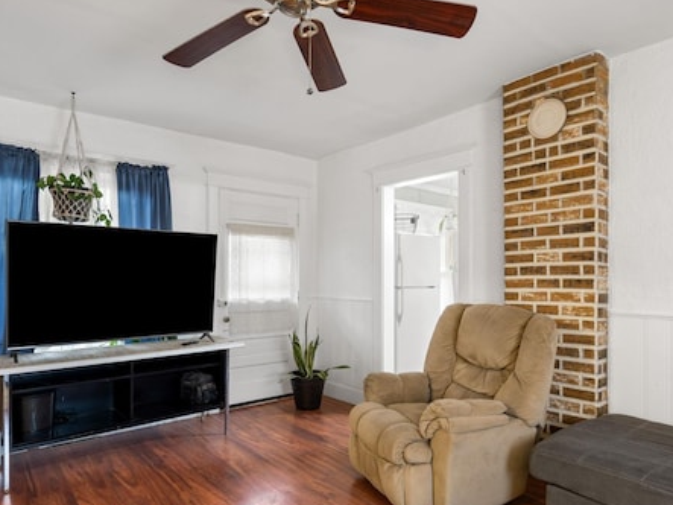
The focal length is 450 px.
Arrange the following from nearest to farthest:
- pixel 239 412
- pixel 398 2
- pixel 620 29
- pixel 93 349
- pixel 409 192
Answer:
pixel 398 2 → pixel 620 29 → pixel 93 349 → pixel 239 412 → pixel 409 192

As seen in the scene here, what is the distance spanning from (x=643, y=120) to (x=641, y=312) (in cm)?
110

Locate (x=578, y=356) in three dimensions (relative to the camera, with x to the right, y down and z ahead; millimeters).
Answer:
(1451, 628, 2655)

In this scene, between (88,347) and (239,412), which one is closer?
(88,347)

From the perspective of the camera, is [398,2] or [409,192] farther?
[409,192]

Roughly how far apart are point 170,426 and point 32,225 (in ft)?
6.32

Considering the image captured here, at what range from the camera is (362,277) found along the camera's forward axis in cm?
438

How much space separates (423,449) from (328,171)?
326 cm

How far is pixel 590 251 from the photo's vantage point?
2.63 metres

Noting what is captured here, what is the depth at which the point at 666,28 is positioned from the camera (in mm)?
2398

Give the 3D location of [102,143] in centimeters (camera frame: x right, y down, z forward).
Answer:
(-188, -87, 361)

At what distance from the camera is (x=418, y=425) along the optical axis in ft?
7.73

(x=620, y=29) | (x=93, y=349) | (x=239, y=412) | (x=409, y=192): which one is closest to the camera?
(x=620, y=29)

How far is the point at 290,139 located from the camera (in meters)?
4.25

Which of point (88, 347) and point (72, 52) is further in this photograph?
point (88, 347)

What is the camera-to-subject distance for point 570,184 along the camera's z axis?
2729 mm

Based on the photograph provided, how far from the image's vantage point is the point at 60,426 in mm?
2932

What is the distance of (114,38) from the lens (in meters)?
2.48

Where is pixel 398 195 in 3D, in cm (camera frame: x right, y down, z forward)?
(75, -68, 542)

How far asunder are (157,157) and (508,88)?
9.40 feet

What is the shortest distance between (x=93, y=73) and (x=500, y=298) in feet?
10.3

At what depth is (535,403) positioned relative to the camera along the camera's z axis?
7.91ft

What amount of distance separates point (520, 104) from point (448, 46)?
29.7 inches
